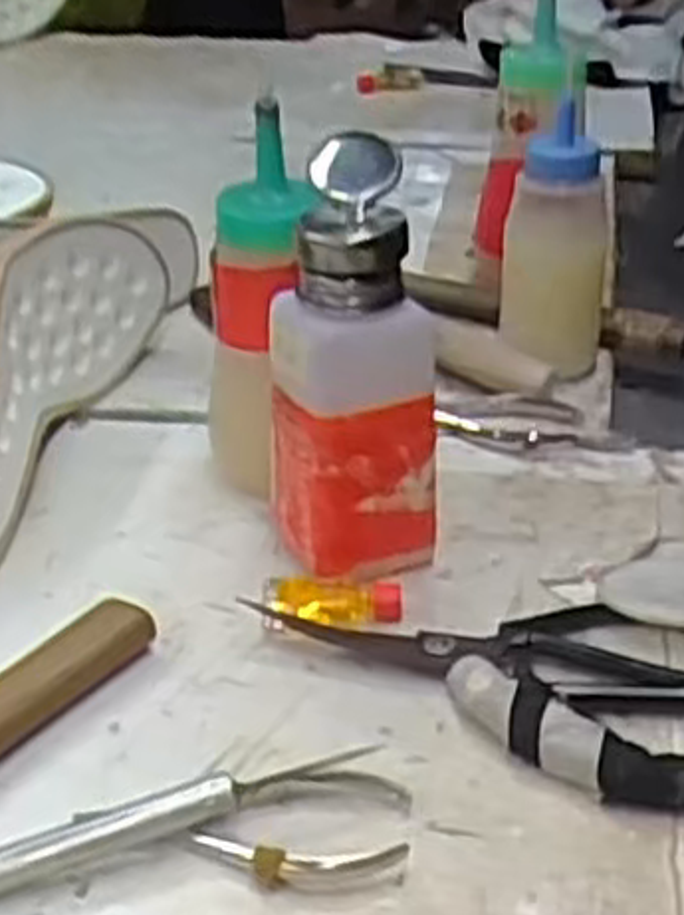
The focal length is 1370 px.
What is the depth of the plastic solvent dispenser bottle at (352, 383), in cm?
52.3
